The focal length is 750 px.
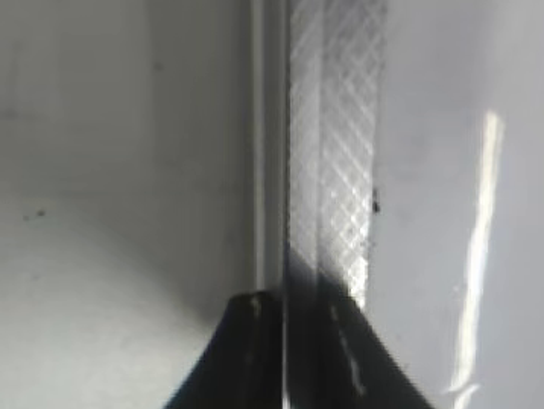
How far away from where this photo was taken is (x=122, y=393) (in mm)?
123

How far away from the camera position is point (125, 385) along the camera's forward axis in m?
0.122

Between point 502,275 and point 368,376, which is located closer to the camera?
point 368,376

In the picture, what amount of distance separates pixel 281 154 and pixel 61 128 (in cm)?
3.0

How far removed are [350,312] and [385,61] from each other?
1.44 inches

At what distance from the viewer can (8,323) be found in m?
0.110

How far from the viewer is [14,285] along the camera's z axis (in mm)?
108

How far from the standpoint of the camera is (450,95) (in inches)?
4.46

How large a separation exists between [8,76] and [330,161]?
0.147ft

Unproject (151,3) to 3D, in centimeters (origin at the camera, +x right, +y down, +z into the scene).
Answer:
(-1.5, -2.6, 9.4)

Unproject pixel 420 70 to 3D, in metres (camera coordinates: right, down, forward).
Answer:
(0.022, -0.020, 0.110)

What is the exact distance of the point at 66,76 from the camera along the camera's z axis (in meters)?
0.095

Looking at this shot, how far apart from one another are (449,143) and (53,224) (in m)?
0.061

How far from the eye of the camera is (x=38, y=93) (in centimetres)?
9.4

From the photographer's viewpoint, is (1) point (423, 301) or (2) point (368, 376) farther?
(1) point (423, 301)

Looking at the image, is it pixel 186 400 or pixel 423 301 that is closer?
pixel 186 400

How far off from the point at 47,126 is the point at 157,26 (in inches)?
0.76

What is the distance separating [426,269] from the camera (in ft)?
0.419

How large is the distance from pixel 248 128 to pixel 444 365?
0.065 metres

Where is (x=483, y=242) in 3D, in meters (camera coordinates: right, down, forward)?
(0.036, 0.006, 0.129)

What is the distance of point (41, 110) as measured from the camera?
0.314 feet
